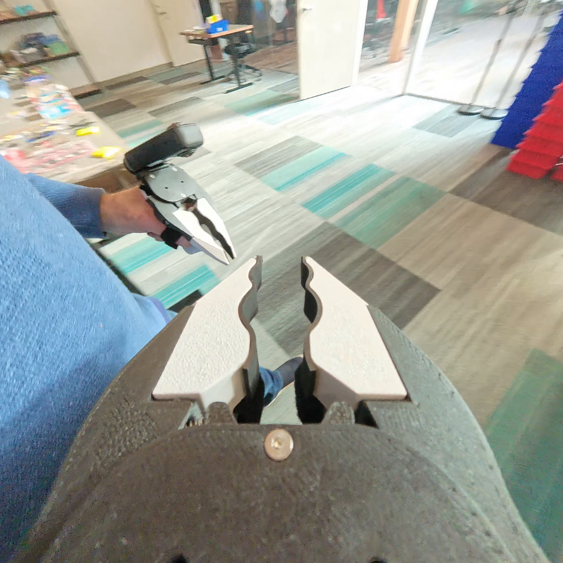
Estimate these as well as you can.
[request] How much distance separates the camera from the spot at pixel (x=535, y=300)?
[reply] around 4 feet
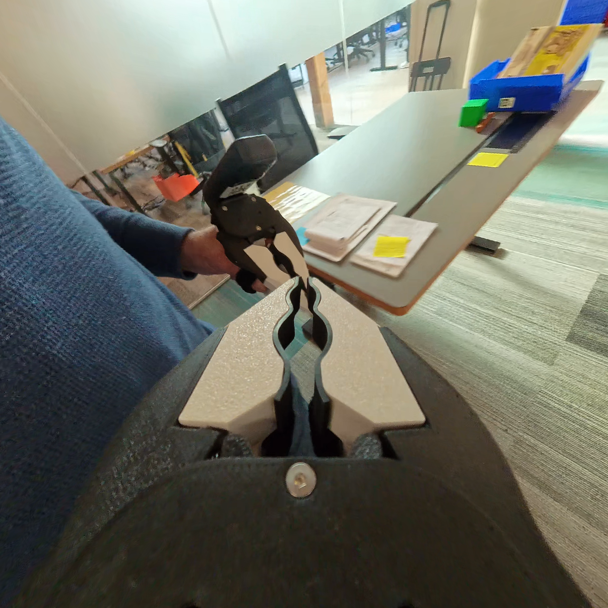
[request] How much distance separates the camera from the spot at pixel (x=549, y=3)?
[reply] around 5 feet
